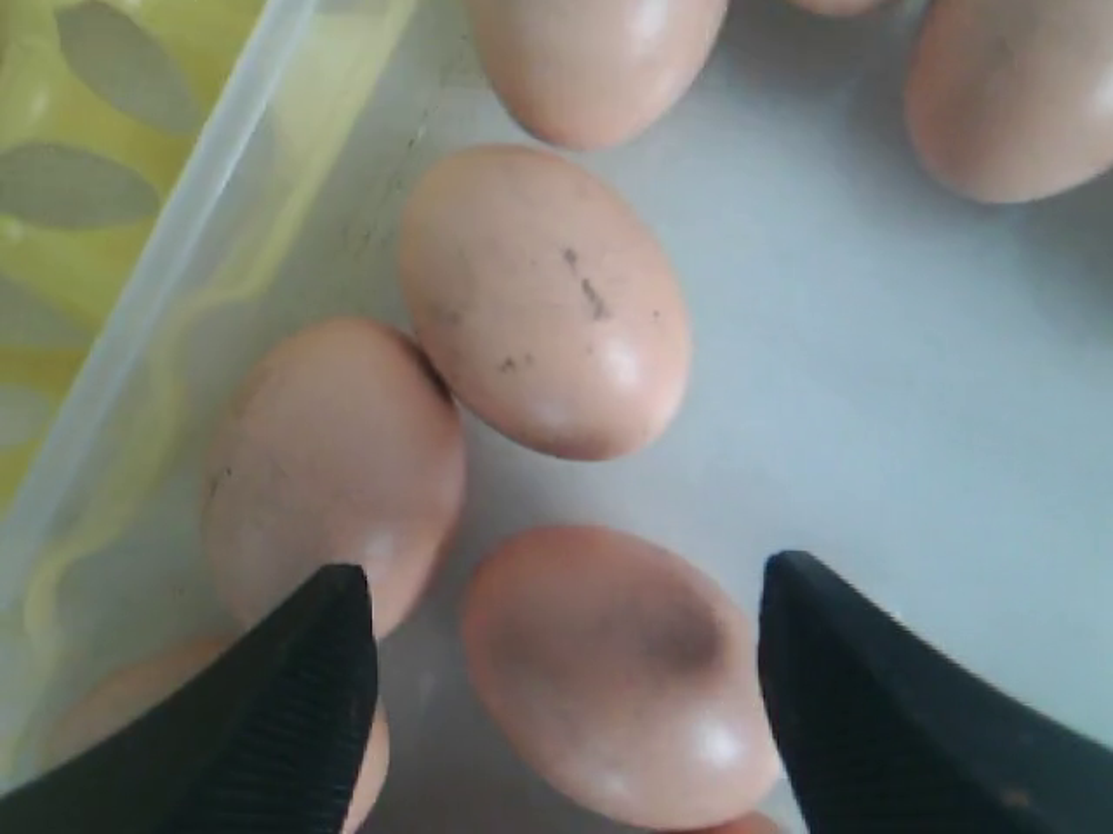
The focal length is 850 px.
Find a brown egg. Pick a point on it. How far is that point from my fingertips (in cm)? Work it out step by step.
Where the fingertips would meet: pixel (565, 623), depth: about 12.0 cm
Brown egg: pixel (543, 294), depth: about 13.0 cm
Forward = object depth - fingertip depth = 13.0 - 12.0 = 1.0 cm
Right of the fingertips: about -0.3 cm
Down from the fingertips: about -4.7 cm
Total distance = sqrt(forward^2 + right^2 + down^2) = sqrt(1.0^2 + (-0.3)^2 + (-4.7)^2) = 4.8 cm
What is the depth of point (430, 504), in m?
0.140
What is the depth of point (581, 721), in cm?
12.7
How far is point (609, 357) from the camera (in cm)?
12.9
